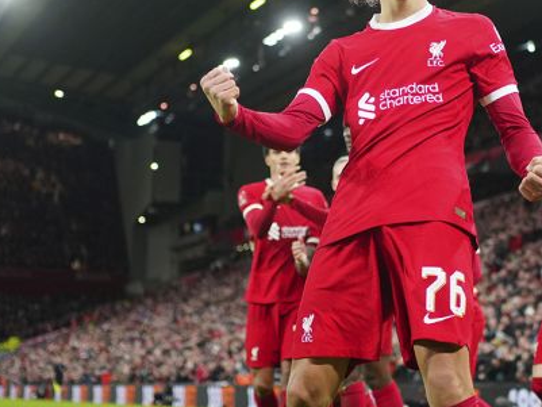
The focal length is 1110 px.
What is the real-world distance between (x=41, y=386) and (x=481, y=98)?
3943 cm

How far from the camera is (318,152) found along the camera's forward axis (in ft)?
148

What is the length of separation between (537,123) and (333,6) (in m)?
7.21

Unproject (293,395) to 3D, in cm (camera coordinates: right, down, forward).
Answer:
(8, 63, 372)

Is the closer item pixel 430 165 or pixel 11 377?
pixel 430 165

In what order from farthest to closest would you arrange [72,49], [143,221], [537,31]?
[143,221] → [72,49] → [537,31]

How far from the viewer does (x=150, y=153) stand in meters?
53.6

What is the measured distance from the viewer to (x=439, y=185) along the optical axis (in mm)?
3583

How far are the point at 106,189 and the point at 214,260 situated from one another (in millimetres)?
10788

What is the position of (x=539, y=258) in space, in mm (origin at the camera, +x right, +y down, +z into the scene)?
(6597, 1358, 26932)

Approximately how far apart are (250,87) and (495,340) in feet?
68.1

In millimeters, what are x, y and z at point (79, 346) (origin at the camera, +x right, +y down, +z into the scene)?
(-7617, 5688, 45223)

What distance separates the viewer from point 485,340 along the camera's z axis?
22208mm

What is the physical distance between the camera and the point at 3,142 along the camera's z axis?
187ft

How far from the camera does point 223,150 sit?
51437 mm

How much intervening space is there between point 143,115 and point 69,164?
965cm

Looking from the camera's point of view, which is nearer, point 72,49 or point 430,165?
point 430,165

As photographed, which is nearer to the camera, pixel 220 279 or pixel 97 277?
pixel 220 279

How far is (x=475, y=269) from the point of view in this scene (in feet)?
12.0

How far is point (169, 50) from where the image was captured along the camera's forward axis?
1680 inches

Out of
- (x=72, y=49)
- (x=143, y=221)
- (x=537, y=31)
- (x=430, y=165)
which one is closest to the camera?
(x=430, y=165)

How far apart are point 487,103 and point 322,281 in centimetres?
89

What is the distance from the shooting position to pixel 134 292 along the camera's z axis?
182 feet
